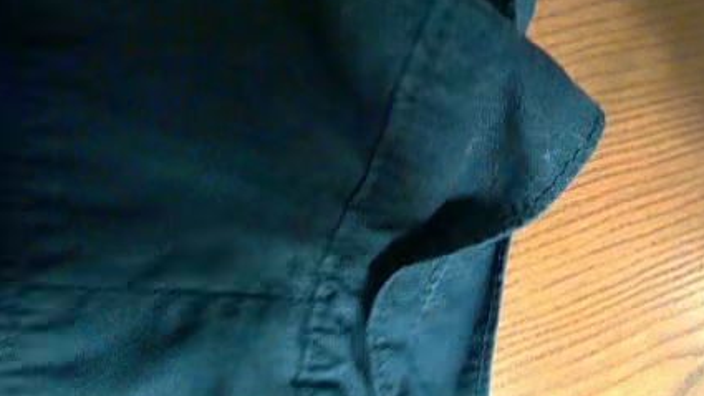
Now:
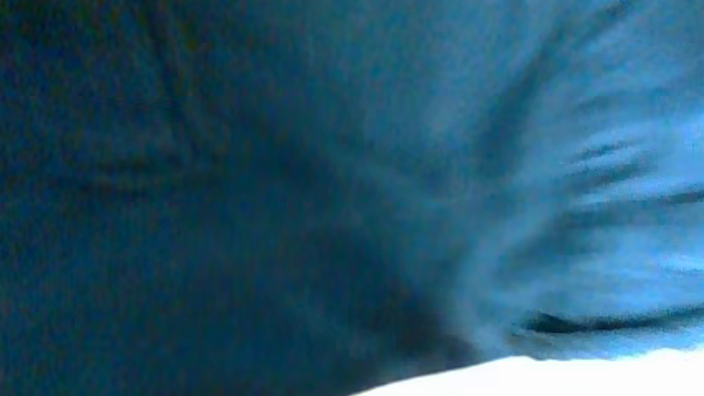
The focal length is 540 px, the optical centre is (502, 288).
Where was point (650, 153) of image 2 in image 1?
out of view
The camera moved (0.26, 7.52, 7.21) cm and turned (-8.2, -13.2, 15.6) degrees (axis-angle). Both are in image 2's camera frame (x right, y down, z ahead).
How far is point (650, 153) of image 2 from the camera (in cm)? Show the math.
Match in image 1: out of view, so can't triangulate
Depth ≈ 13.7 cm
